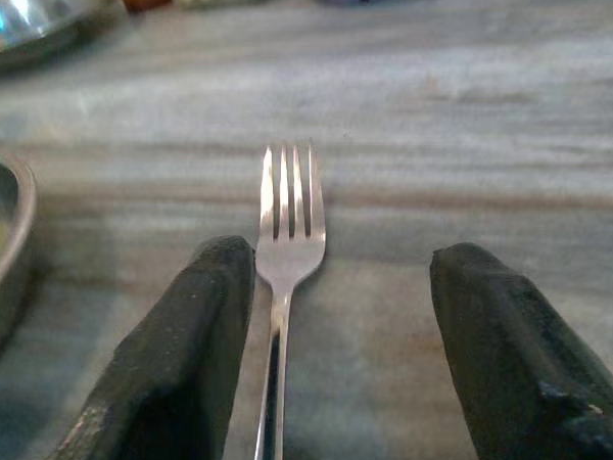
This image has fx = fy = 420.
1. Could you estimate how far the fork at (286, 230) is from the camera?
14.3 cm
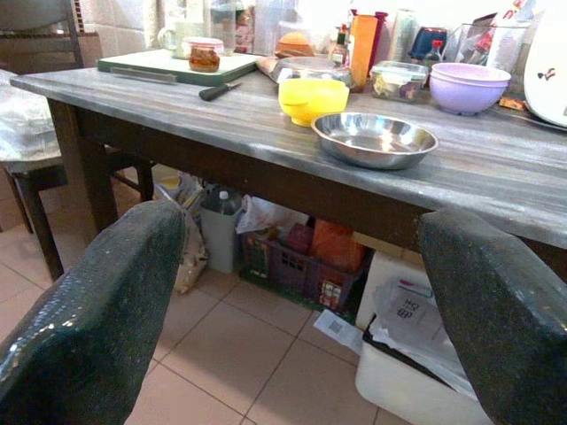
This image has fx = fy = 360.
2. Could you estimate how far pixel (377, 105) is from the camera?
71.3 cm
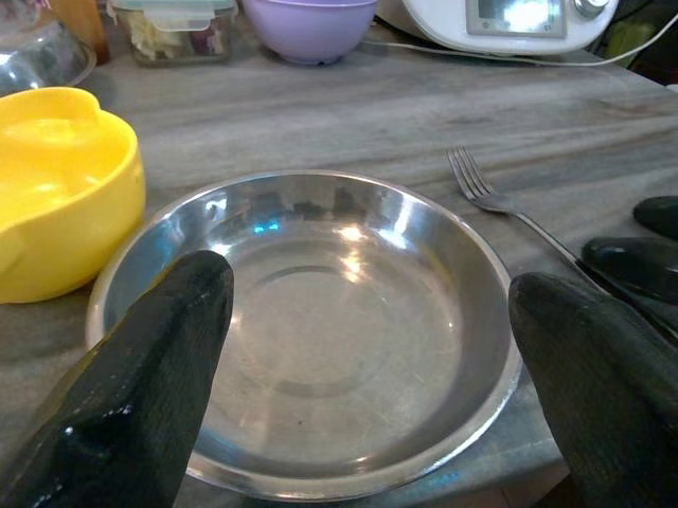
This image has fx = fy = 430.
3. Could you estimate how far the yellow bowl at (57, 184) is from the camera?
22.8 cm
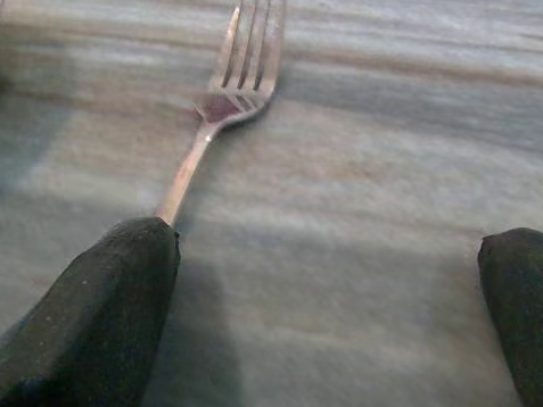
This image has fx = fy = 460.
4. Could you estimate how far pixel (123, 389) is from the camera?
7.3 cm
